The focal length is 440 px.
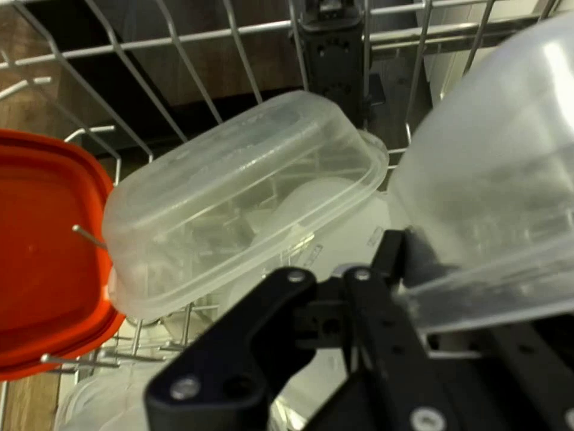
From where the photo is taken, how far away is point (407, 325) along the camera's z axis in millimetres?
95

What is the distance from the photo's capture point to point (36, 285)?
0.33m

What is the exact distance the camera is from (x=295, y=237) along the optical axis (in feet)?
0.90

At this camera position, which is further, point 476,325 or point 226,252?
point 226,252

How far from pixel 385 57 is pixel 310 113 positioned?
0.10 meters

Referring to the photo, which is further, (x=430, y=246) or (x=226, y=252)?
(x=226, y=252)

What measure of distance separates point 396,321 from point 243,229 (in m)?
0.19

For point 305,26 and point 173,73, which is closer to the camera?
point 305,26

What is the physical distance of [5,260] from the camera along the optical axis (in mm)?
316

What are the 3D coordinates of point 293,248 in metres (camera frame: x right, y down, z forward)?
(0.005, 0.020, 0.275)

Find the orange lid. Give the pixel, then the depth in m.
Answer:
(25, 239), 0.331 m

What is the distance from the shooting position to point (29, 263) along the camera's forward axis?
1.087 feet

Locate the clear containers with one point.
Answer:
(235, 197)

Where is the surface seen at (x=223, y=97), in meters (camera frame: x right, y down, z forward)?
(-0.144, -0.268, 1.016)

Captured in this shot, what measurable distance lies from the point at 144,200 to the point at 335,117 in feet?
0.44

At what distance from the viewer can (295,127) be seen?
28.3cm

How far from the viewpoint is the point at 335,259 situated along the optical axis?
0.890 ft

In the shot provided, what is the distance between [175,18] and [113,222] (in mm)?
1054

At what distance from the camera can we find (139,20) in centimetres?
118.5
